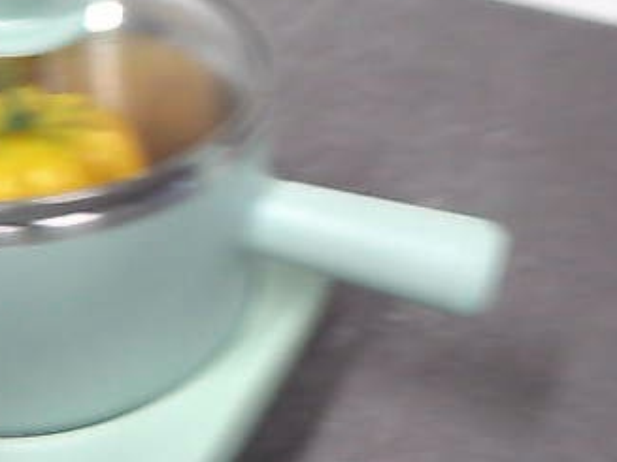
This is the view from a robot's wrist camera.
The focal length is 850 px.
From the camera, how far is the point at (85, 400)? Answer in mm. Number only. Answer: 270
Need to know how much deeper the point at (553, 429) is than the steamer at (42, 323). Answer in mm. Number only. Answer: 115
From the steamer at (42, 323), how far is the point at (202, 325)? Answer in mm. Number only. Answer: 59
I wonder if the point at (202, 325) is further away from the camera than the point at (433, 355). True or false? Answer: false
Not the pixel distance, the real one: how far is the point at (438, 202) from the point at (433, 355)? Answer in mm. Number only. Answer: 120
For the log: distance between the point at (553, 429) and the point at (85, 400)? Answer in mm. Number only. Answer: 199
